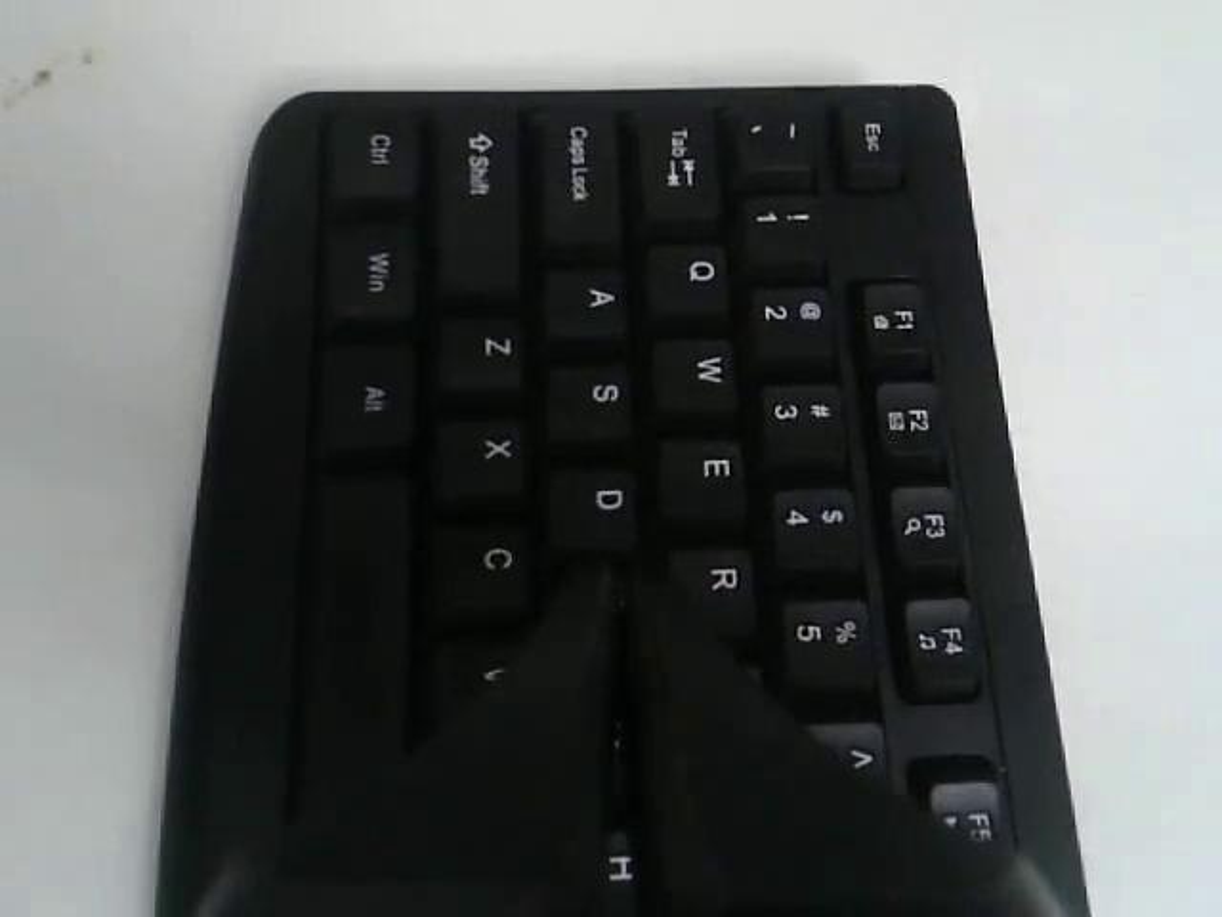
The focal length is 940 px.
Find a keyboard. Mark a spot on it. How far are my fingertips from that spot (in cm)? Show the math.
Where the fingertips would meet: pixel (622, 685), depth ≈ 12.0 cm
Keyboard: pixel (659, 333), depth ≈ 17.1 cm
Ahead = object depth - fingertip depth = 17.1 - 12.0 = 5.1 cm
Right of the fingertips ≈ 0.7 cm
Down from the fingertips ≈ -5.0 cm
Straight-line distance = √(ahead² + right² + down²) = √(5.1² + 0.7² + (-5.0)²) = 7.2 cm
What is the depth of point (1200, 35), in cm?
22.4
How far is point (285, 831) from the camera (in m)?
0.146
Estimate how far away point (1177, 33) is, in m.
0.223
